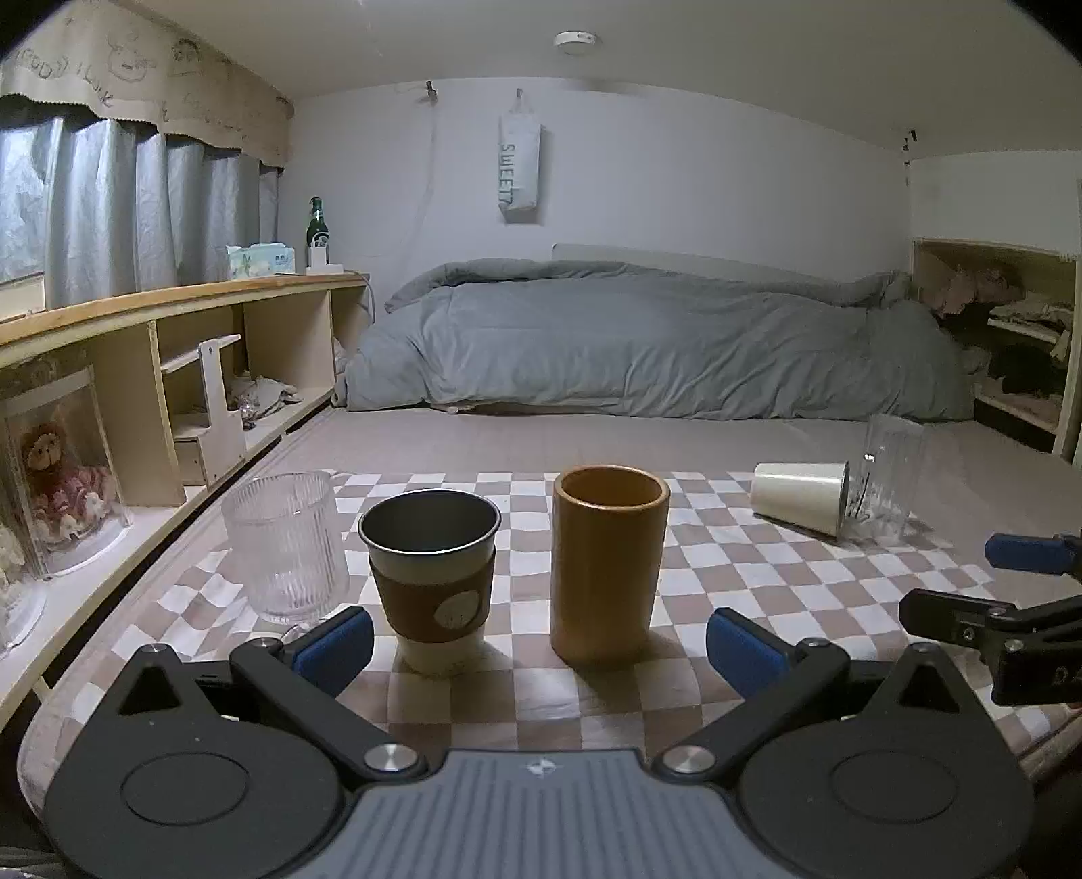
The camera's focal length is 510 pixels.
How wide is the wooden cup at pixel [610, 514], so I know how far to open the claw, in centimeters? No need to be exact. 7 cm or so.
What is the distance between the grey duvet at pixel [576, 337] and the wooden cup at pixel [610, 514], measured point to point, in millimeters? Looks like 968 mm.
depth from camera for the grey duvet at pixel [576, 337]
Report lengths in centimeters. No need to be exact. 116 cm, roughly.
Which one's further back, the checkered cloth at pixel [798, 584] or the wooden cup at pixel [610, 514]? Probably the checkered cloth.
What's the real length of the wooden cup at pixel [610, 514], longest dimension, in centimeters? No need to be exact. 13 cm, roughly.
